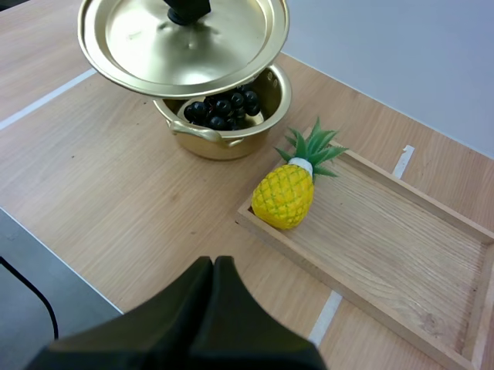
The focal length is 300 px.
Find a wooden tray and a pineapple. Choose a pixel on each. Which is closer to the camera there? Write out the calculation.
Wooden tray: at (411, 261), depth ≈ 32.7 cm
Pineapple: at (283, 196), depth ≈ 28.8 cm
Compare the depths: 28.8 < 32.7
Closer to the camera: pineapple
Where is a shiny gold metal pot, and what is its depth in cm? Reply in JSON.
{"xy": [276, 98], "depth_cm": 38.3}
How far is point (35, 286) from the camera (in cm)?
98.4
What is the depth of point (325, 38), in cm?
45.7
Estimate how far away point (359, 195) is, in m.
0.37
